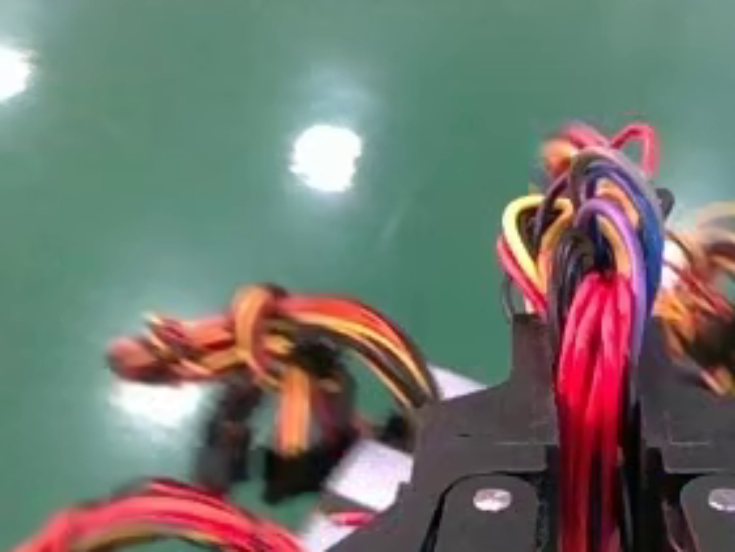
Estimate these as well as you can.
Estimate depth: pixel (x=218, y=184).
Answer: 214 cm from the camera.
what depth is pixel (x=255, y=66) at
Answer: It's roughly 244 cm from the lens.
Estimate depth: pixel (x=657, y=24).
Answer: I'd say 276 cm.
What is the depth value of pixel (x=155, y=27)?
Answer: Maybe 252 cm.
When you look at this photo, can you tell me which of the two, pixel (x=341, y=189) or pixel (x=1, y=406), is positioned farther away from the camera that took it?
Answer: I'd go with pixel (x=341, y=189).
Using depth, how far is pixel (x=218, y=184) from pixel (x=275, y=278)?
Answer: It's about 28 cm.
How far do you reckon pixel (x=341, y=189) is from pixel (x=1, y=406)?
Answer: Looks like 74 cm.
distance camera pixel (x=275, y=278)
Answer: I'd estimate 196 cm.
